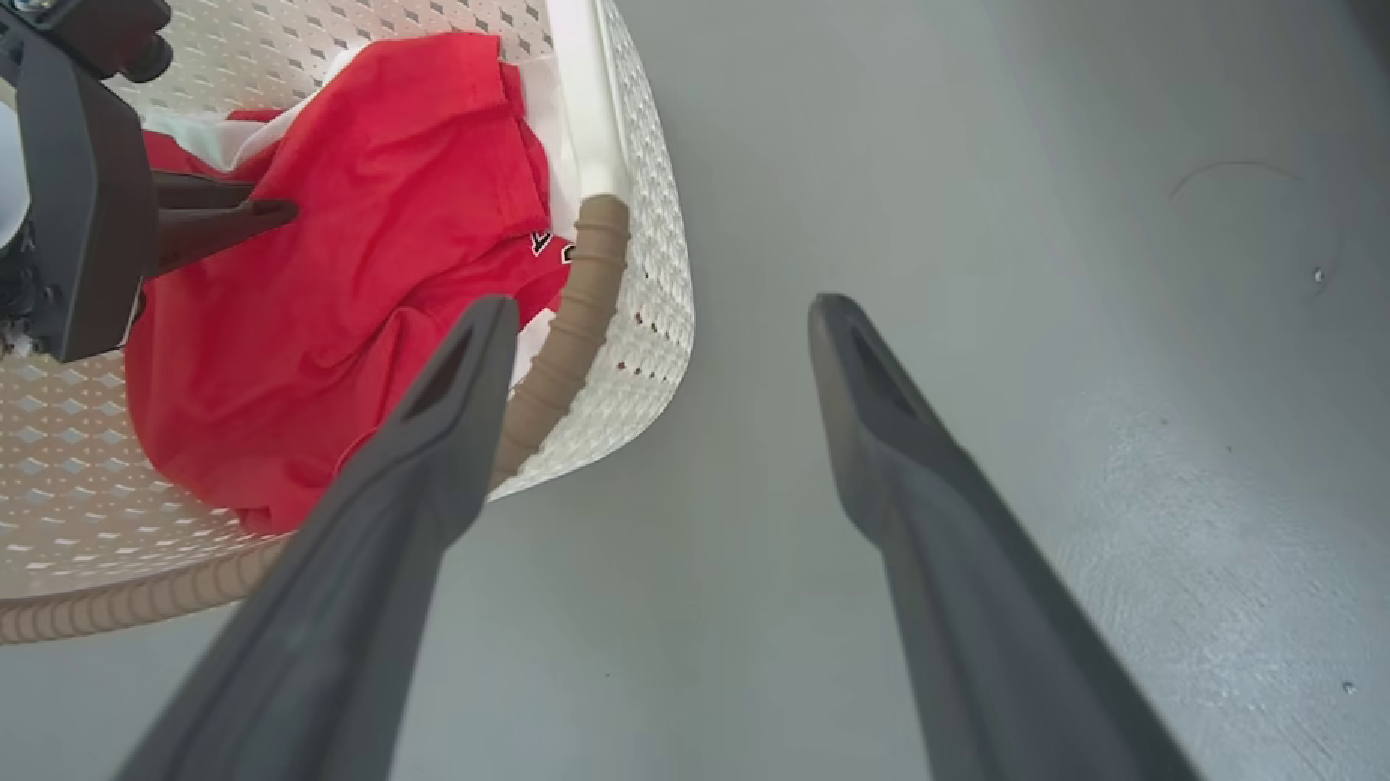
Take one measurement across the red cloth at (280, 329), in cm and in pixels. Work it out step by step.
Real size ≈ 20.9 cm
Edges: (144, 446), (525, 122)
Apparent size = √((525 − 144)² + (446 − 122)²) = 500 px
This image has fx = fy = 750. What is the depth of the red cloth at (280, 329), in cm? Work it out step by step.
Depth = focal length × real size ÷ apparent size = 750 × 20.9 ÷ 500 = 31.3 cm
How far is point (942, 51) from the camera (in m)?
0.30
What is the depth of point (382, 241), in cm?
30.4
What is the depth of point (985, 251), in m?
0.28
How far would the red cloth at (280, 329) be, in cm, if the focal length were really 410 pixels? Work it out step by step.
Depth = focal length × real size ÷ apparent size = 410 × 20.9 ÷ 500 = 17.1 cm
